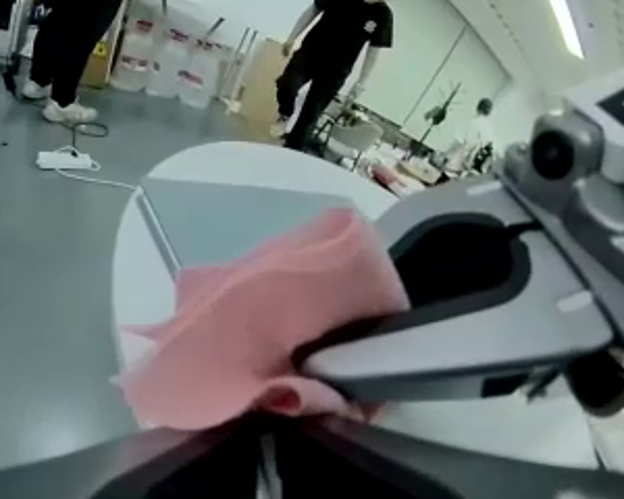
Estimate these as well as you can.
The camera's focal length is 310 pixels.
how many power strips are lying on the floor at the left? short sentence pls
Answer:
There is one power strip on the floor.
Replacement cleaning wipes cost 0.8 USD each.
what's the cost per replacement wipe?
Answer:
0.8 USD each
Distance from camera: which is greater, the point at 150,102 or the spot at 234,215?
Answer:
point at 150,102
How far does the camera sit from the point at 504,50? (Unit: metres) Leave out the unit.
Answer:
4.50
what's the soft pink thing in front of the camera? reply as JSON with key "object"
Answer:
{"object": "cloth"}
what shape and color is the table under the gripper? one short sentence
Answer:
It's a round white table.
